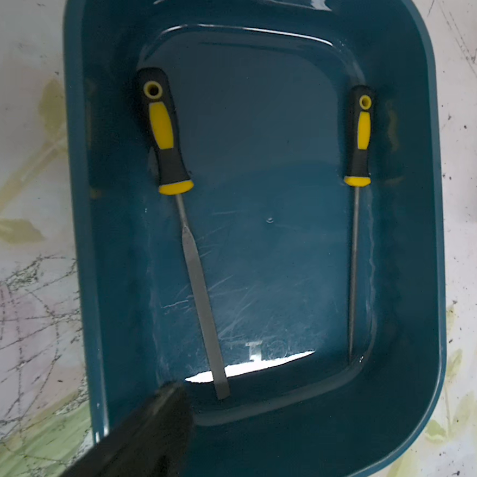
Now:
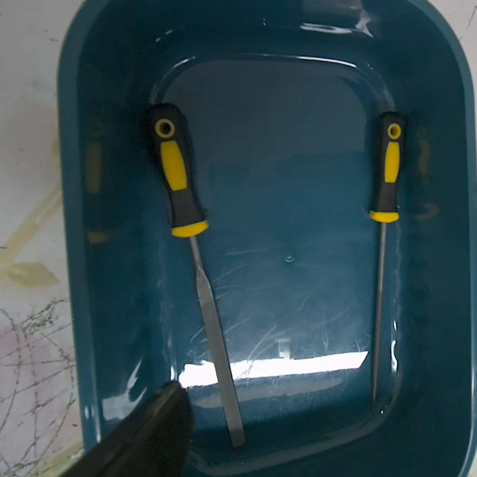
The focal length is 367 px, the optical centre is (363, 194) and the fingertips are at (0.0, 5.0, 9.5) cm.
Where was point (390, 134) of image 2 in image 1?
[361, 104]
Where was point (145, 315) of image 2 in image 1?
[133, 271]
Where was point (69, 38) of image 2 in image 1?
out of view
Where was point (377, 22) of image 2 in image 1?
out of view
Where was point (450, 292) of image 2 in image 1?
[418, 248]
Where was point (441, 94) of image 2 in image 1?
[407, 67]
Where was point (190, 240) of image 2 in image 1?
[176, 198]
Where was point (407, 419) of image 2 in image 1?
[381, 367]
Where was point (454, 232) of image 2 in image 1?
[421, 193]
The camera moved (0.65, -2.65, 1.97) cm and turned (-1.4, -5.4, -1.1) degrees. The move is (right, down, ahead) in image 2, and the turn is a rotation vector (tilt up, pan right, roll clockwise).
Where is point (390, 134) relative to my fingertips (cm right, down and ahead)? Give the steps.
In image 1: (361, 104)
Lens distortion: small, but non-square pixels can throw off triangulation
Depth by eye ≈ 21.9 cm
Right of the camera ≈ 1.6 cm
Down from the camera ≈ -3.4 cm
From the fingertips = (right, down, depth) - fingertips = (1.6, -3.4, 21.9) - (0.0, 5.0, 9.5) = (1.6, -8.4, 12.4) cm
Between the fingers? no
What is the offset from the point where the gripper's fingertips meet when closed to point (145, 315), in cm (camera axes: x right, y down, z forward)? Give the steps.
In image 1: (133, 271)
Lens distortion: small
Corrected for the turn = (133, 271) rotated by (1.4, 5.4, 1.1) degrees = (178, 254)
Disparity in y = 254 - 315 = -61 px
Pixels from centre = 254 - 194 = 60 px
Depth = (focal length · move down - pixels from centre · move ahead) / disparity = (367 · (-2.65) - 60 · 1.97) / (-61) = (-972.55 - 118.2) / (-61) = -1090.75 / (-61) = 17.9 cm
Right of the camera ≈ -10.6 cm
Down from the camera ≈ 5.6 cm
From the fingertips = (right, down, depth) - fingertips = (-10.6, 5.6, 17.9) - (0.0, 5.0, 9.5) = (-10.6, 0.6, 8.4) cm
Between the fingers? no
